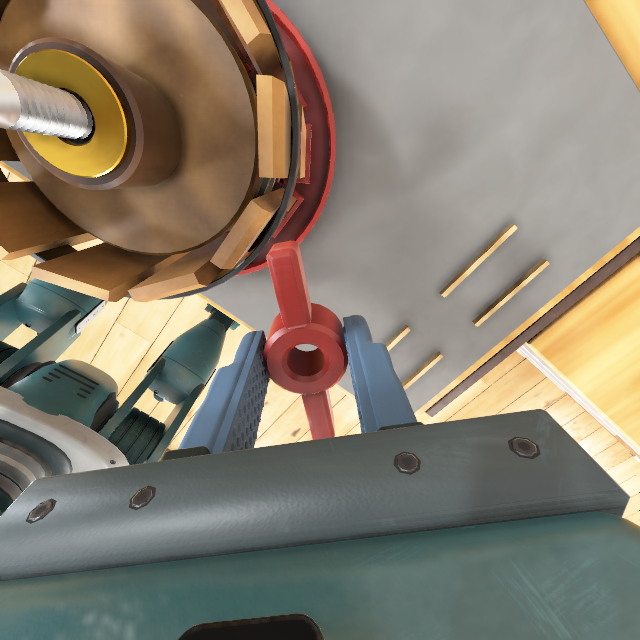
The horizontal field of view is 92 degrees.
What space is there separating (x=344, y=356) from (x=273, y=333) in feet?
0.106

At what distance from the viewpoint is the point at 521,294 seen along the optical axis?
35.9 cm

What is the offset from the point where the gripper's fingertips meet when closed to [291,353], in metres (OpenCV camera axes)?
(-0.007, 0.006, -0.003)

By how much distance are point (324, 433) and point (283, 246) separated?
0.305 feet

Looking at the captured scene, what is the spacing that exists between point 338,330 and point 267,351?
0.106 ft

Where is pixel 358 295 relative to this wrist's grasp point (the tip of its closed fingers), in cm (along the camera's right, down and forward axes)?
(5.1, -3.9, 20.3)

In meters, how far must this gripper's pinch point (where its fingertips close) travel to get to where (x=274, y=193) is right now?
0.114

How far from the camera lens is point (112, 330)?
138.1 centimetres

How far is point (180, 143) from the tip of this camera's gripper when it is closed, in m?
0.124

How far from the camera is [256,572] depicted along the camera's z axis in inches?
1.70

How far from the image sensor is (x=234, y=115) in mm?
159

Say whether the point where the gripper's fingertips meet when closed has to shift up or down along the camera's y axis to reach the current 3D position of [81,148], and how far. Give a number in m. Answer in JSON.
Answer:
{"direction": "up", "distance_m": 0.079}

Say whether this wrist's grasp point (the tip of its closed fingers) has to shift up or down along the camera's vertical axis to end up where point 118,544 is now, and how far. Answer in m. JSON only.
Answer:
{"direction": "down", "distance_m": 0.027}

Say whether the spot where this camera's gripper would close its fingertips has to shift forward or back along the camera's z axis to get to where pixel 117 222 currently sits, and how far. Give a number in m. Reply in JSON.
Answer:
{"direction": "forward", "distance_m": 0.029}

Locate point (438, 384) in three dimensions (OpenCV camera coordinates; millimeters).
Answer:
(160, 87, 413)

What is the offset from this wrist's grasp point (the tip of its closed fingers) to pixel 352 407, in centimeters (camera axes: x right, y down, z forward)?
(17.7, 44.8, 144.7)

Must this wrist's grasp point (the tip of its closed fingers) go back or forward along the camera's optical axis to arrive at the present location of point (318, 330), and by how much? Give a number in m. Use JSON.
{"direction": "back", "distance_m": 0.025}

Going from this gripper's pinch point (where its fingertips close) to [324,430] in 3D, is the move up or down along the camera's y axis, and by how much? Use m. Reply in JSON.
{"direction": "down", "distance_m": 0.044}

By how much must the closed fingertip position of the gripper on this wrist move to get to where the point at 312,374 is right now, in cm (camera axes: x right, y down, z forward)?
(0.3, 1.5, -1.2)

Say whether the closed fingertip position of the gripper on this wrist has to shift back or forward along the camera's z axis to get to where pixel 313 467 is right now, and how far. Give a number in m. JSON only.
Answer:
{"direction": "back", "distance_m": 0.094}
